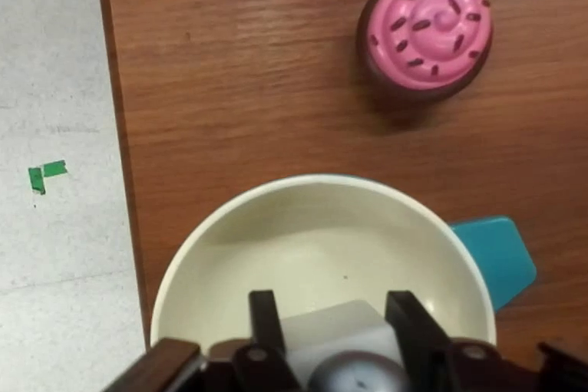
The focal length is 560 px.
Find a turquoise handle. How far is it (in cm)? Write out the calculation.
Location: (496, 258)
Endpoints: (479, 219), (519, 294)
Size in pixels = sqrt((519 - 479)^2 + (294 - 219)^2) = 85 px
Real size: about 3.0 cm
Distance = focal length * real size / size in pixels = 560 * 3.0 / 85 = 19.8 cm
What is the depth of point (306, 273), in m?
0.259
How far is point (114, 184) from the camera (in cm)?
98.8
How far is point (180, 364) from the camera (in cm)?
11.9
